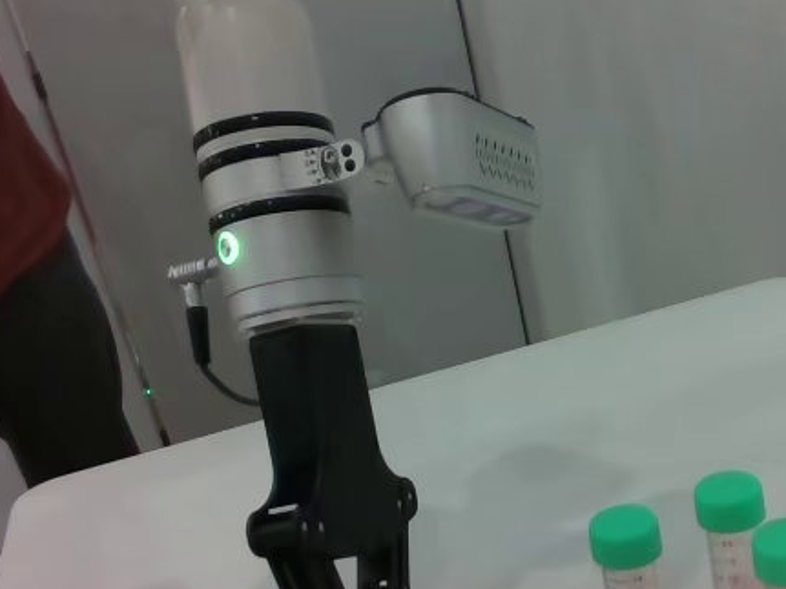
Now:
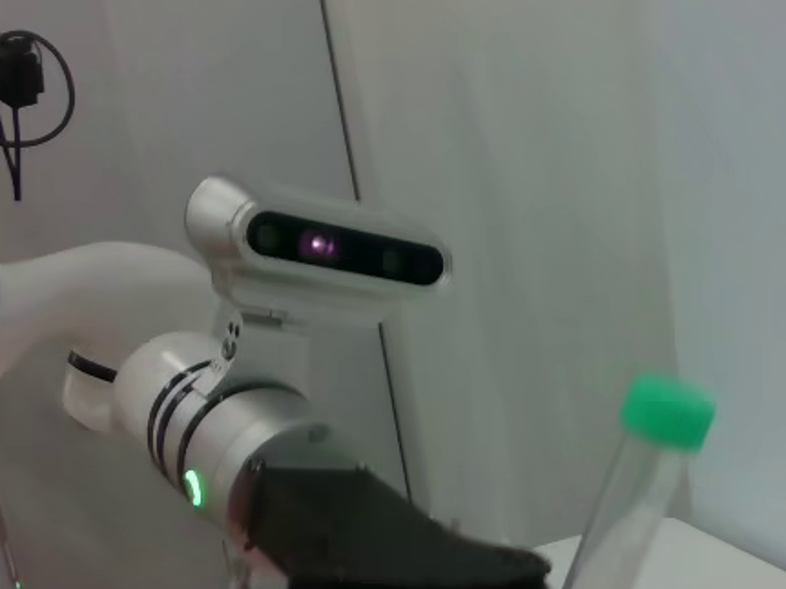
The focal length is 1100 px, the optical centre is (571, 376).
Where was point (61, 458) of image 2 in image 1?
[170, 246]
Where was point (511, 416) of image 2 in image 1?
[616, 190]
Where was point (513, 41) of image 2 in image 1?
out of view
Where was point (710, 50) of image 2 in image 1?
out of view
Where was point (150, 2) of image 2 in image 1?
out of view
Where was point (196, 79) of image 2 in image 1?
out of view
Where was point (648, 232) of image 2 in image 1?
out of view
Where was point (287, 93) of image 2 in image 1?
out of view
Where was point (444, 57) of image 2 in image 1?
out of view
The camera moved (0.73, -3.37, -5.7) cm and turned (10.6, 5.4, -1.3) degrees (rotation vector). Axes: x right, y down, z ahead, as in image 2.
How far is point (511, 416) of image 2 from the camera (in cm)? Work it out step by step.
Same point in image 1: (616, 190)
Lens distortion: small
Without the rotation = (616, 190) rotated by (-10.6, -5.4, 1.3) degrees = (514, 395)
Parallax in y = 395 - 416 = -21 px
Pixels from centre = 395 - 376 = 19 px
Depth = (focal length × move down - pixels from centre × move ahead) / parallax = (1100 × (-3.37) - 19 × (-5.7)) / (-21) = (-3707 - (-108.3)) / (-21) = -3598.7 / (-21) = 171.4 cm
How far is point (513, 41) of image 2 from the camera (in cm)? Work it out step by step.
Same point in image 1: out of view, so can't triangulate
Depth by eye ≈ 149.7 cm
